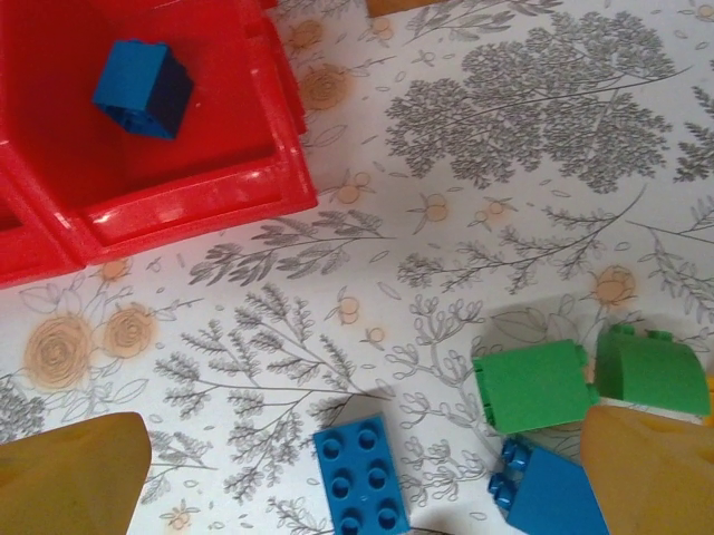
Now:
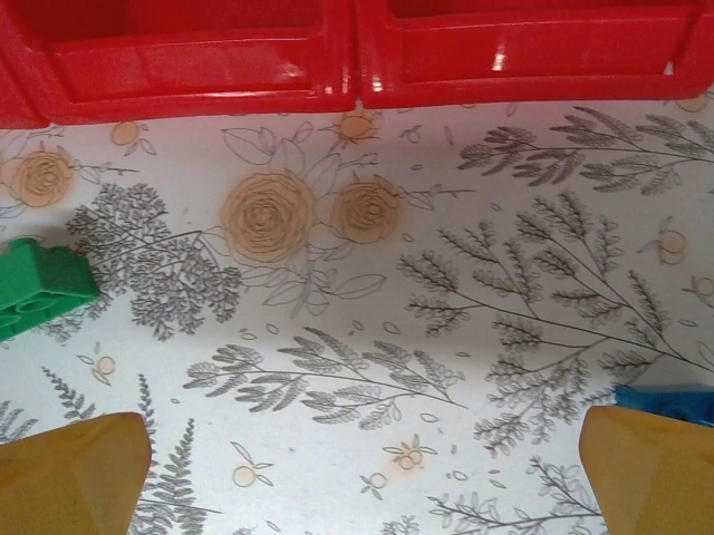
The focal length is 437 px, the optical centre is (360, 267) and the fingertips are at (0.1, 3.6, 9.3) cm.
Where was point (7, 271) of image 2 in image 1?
out of view
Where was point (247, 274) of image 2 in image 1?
[48, 400]
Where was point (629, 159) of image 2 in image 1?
[310, 249]
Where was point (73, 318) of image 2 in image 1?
out of view
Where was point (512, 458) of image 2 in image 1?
[254, 502]
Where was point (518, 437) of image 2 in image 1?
[256, 484]
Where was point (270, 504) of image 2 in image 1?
out of view
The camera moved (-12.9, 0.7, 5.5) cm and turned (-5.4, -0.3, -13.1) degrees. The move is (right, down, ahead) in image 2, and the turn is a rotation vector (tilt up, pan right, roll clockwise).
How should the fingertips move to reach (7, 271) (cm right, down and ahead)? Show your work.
Match in image 1: out of view, so can't triangulate
Estimated depth: about 15.5 cm
Right of the camera: about -12.7 cm
Down from the camera: about 0.2 cm
From the fingertips = (right, down, depth) - fingertips = (-12.7, 0.2, 15.5) - (0.1, 3.6, 9.3) = (-12.8, -3.4, 6.2) cm
If I closed now, would that point be between the fingertips? no
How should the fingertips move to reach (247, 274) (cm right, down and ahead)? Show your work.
Match in image 1: (48, 400)
Lens distortion: small
Without the rotation = (48, 400) rotated by (5.4, 0.3, 13.1) degrees = (39, 284)
Disparity in x = 39 - 247 = -208 px
Pixels from centre = 39 - 360 = -321 px
Depth = (focal length * move right - pixels from centre * move ahead) / disparity = (437 * (-12.9) - (-321) * 5.5) / (-208) = (-5637.3 - (-1765.5)) / (-208) = -3871.8 / (-208) = 18.6 cm
Right of the camera = (x - centre x) * depth / focal length = (247 - 360) * 18.6 / 437 = -4.8 cm
Down from the camera = (y - centre y) * depth / focal length = (274 - 267) * 18.6 / 437 = 0.3 cm
From the fingertips = (right, down, depth) - fingertips = (-4.8, 0.3, 18.6) - (0.1, 3.6, 9.3) = (-4.9, -3.3, 9.3) cm
If I closed now, would that point be between the fingertips? no
